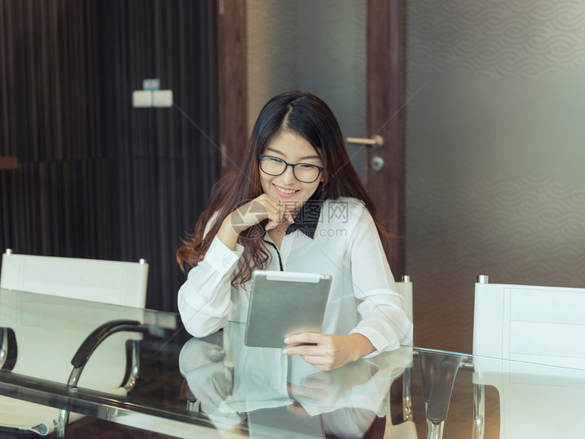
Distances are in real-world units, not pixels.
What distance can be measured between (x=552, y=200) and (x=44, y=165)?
2.10 m

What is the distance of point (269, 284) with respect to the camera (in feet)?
3.59

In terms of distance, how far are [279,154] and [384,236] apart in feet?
1.27

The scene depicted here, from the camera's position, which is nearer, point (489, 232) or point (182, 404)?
point (182, 404)

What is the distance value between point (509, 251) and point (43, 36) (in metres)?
2.13

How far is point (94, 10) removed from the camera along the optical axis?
9.84ft

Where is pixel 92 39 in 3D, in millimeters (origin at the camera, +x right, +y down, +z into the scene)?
(-949, -853, 2992)

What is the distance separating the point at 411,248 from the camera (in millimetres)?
2570

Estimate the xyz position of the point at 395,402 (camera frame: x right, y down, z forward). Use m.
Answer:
(0.17, 0.30, 1.05)

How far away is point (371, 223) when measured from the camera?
1554 mm

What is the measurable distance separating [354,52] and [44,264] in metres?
1.49

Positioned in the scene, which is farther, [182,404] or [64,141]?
[64,141]

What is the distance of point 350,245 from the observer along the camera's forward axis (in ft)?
5.00

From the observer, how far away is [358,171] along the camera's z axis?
2.63 metres

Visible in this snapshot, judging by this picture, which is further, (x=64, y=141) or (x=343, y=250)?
(x=64, y=141)

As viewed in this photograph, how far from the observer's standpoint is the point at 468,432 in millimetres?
960

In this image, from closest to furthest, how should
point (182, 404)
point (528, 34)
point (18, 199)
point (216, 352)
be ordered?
point (182, 404)
point (216, 352)
point (528, 34)
point (18, 199)

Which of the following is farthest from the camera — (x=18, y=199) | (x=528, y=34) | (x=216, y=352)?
(x=18, y=199)

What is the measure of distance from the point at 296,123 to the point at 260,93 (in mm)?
1502

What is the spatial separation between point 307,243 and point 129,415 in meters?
0.64

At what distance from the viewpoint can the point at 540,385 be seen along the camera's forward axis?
44.8 inches

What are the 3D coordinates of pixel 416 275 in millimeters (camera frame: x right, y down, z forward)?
(505, 227, 2575)

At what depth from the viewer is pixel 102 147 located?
10.2 ft
